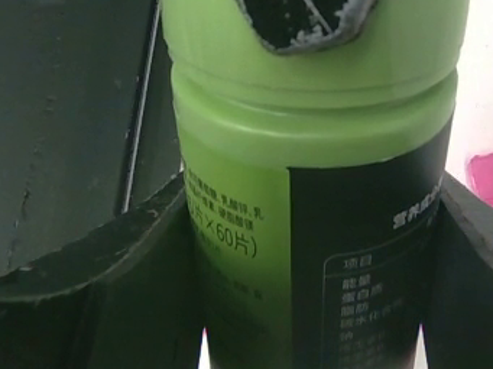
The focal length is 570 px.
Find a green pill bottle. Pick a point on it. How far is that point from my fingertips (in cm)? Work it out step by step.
Where the fingertips would meet: at (314, 171), depth ≈ 14.9 cm
Green pill bottle: at (313, 151), depth ≈ 8.2 cm
Forward = object depth - fingertip depth = 8.2 - 14.9 = -6.7 cm
Right of the fingertips ≈ 0.0 cm
Down from the fingertips ≈ -1.1 cm
Straight-line distance = √(forward² + right² + down²) = √((-6.7)² + 0.0² + (-1.1)²) = 6.8 cm
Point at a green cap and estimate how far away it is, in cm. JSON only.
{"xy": [406, 49], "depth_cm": 7.9}
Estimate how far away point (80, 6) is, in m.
0.40
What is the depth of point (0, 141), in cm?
37.5
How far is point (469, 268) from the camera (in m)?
0.09
